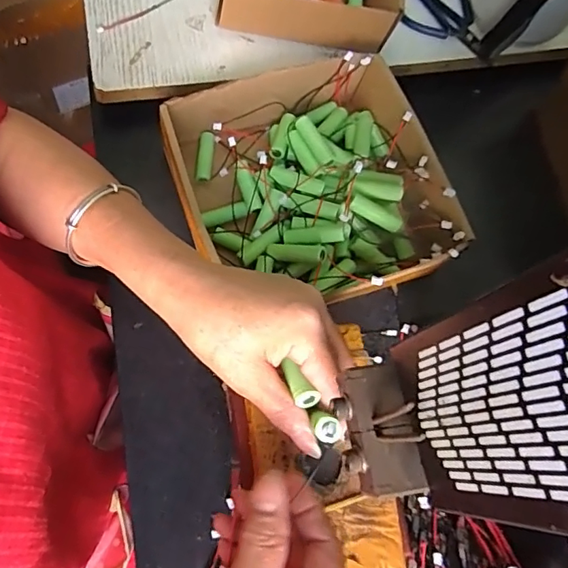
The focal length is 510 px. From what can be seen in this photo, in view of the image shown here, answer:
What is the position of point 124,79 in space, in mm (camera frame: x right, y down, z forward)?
(-149, -188, 446)

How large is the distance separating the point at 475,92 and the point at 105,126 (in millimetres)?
384

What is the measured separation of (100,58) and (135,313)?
242 millimetres

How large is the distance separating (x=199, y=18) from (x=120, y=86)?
0.379 ft

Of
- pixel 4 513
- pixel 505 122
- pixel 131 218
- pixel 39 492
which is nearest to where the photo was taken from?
pixel 4 513

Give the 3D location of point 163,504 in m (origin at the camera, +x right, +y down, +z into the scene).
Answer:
(-0.095, 0.169, 0.380)

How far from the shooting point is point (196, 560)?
37.0 centimetres

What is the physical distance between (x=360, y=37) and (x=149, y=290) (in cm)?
34.5

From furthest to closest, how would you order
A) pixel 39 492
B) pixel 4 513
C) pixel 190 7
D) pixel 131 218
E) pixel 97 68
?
pixel 190 7
pixel 97 68
pixel 131 218
pixel 39 492
pixel 4 513

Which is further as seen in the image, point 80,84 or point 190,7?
point 80,84

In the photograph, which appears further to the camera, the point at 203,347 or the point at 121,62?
the point at 121,62

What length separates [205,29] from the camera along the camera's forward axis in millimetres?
491

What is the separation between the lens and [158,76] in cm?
45.8

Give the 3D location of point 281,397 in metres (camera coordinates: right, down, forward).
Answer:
(-0.004, 0.061, 0.277)

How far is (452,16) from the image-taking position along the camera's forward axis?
54.3 centimetres

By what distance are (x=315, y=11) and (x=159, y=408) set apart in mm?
370

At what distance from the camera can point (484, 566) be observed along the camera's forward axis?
36.7 centimetres

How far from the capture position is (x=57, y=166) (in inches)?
12.24

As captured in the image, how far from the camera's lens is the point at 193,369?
1.352 feet

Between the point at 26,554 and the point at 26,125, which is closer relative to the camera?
the point at 26,554

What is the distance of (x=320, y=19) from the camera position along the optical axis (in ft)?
1.544

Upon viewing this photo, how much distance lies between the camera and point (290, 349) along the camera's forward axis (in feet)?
0.880

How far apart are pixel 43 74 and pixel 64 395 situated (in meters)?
0.448
